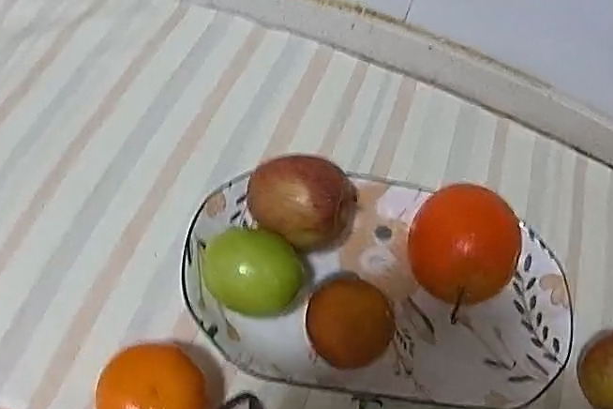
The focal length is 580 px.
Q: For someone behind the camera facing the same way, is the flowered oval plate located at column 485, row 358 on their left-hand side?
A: no
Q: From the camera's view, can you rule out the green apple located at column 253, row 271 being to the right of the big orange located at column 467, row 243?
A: yes
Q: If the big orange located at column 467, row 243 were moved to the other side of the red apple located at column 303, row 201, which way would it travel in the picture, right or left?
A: left
